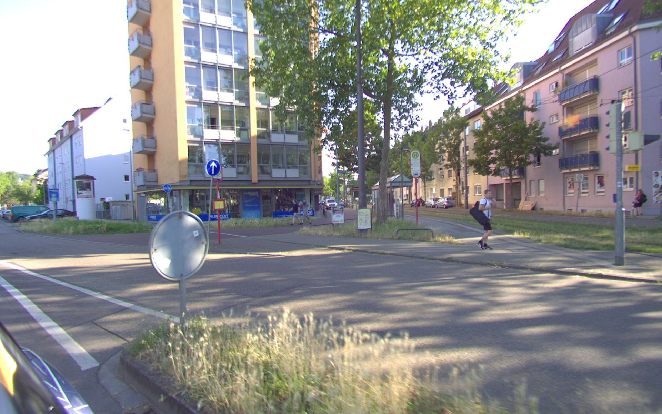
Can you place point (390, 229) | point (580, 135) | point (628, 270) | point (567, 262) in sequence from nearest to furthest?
point (628, 270)
point (567, 262)
point (390, 229)
point (580, 135)

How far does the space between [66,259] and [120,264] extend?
270 centimetres

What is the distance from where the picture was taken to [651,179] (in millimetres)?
22106

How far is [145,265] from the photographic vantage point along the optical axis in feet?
29.4

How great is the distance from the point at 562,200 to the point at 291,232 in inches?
990

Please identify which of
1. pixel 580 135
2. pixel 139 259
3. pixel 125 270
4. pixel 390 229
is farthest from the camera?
pixel 580 135

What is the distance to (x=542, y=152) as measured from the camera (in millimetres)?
29031

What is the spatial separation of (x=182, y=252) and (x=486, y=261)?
940 centimetres

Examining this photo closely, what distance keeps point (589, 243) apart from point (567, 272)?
178 inches

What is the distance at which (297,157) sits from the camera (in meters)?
28.3

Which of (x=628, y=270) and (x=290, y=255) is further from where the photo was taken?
(x=290, y=255)

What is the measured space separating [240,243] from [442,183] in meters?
49.4

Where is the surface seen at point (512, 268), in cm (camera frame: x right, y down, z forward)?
(389, 128, 718)

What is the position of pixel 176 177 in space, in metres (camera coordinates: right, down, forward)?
(-11.28, -2.07, 25.91)

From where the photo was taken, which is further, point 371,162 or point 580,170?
point 371,162

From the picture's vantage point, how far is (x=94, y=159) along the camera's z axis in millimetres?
48089

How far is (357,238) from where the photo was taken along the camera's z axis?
14371 millimetres

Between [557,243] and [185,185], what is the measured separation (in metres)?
22.3

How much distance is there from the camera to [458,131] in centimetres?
4355

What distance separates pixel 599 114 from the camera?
25.6m

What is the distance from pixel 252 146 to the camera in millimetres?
26570

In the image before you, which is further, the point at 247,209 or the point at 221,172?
the point at 247,209

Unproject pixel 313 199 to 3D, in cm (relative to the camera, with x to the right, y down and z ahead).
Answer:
(-110, -57, 2987)
